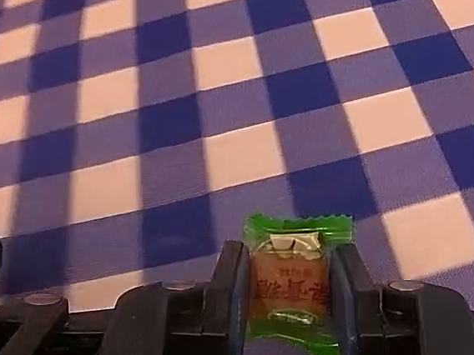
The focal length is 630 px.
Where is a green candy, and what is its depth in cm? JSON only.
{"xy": [295, 283], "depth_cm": 12.5}
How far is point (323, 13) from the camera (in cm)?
28.5
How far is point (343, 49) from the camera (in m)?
0.266
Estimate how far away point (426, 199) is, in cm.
20.7
